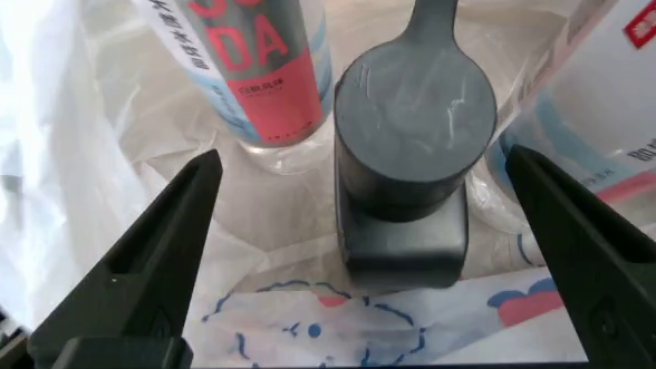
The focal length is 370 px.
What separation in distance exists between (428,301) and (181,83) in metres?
0.192

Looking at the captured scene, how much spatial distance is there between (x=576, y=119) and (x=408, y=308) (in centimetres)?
9.2

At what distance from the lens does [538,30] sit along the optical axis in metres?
0.217

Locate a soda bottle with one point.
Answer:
[246, 56]

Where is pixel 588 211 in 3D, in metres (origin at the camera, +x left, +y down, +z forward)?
(-0.066, 0.007, 0.090)

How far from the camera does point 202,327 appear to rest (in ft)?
0.492

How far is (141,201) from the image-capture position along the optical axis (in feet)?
0.503

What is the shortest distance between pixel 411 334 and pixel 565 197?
0.081 metres

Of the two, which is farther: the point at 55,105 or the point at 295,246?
the point at 295,246

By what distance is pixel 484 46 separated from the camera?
0.223m

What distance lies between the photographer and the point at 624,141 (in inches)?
3.62

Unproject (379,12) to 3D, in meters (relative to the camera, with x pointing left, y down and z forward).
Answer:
(-0.033, -0.109, 0.226)

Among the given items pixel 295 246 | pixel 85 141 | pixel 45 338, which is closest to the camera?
pixel 45 338

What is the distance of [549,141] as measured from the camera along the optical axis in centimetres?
11.3

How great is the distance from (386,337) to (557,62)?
0.115 meters

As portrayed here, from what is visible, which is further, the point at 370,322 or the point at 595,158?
the point at 370,322

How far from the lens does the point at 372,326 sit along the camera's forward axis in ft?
0.493

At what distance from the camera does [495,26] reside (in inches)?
8.76
